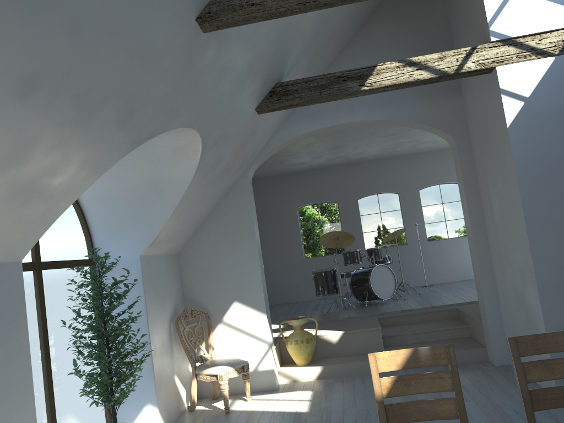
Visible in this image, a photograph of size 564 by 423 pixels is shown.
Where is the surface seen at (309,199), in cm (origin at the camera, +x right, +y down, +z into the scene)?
(64, -27, 1124)

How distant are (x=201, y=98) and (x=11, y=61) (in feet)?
5.93

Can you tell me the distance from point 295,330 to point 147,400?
83.9 inches

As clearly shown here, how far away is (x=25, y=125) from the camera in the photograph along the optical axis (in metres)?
2.38

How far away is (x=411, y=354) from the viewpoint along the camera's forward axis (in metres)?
2.70

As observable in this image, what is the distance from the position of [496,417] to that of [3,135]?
165 inches

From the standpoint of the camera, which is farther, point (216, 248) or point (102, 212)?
point (216, 248)

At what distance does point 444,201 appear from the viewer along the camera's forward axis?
35.9 ft

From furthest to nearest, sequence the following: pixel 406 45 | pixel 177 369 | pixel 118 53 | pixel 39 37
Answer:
1. pixel 406 45
2. pixel 177 369
3. pixel 118 53
4. pixel 39 37

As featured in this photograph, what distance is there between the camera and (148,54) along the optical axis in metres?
2.83

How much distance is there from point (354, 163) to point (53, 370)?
8.23 meters

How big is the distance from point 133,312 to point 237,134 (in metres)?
2.01

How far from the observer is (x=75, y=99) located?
256cm

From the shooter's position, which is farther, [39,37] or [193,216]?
[193,216]

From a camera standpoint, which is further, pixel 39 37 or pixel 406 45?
pixel 406 45

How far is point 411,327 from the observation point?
7.06 m

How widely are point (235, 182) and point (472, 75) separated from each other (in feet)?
9.75

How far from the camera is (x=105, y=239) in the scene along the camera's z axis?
511cm

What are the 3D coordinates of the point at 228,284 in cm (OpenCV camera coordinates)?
(-67, 91, 612)

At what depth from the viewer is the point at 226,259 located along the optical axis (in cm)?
614

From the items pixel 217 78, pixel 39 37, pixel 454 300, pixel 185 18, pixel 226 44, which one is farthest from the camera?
pixel 454 300

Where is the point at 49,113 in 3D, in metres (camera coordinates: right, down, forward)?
(-1.18, -0.50, 2.48)

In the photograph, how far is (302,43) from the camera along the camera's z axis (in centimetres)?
476
